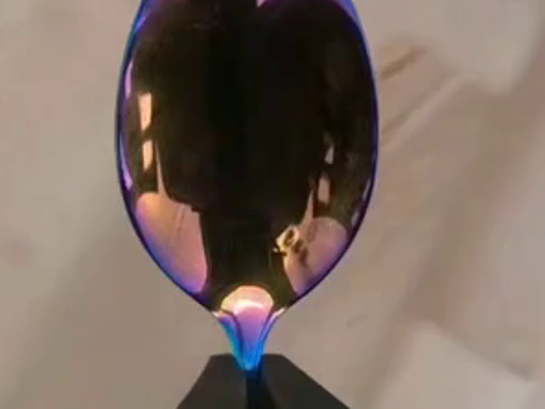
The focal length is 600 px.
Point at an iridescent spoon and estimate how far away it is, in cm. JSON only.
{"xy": [247, 91], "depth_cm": 9.8}
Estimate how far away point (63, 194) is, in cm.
16.6
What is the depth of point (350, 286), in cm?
17.5
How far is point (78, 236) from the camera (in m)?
0.166
